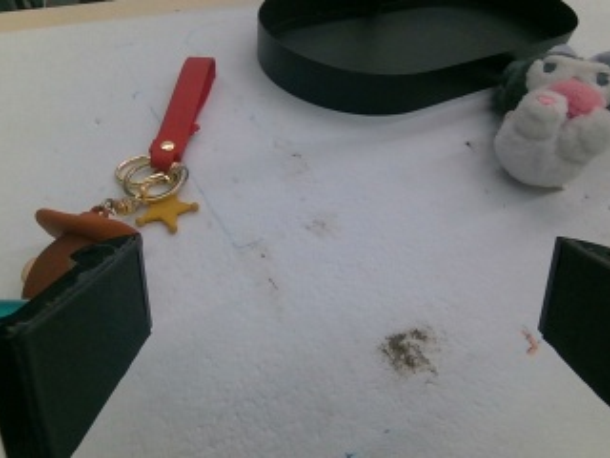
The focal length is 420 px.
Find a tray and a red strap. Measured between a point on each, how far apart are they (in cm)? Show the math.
Tray: at (368, 56), depth ≈ 32.6 cm
Red strap: at (195, 81), depth ≈ 26.1 cm
Difference across the image ≈ 12.7 cm
Depth difference = 32.6 - 26.1 = 6.5 cm
Total distance = sqrt(difference across the image^2 + depth difference^2) = sqrt(12.7^2 + 6.5^2) = 14.3 cm
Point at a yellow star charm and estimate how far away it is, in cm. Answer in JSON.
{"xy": [164, 210], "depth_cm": 20.1}
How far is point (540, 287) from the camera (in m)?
0.196
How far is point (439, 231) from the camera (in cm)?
21.3
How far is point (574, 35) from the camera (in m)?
0.407
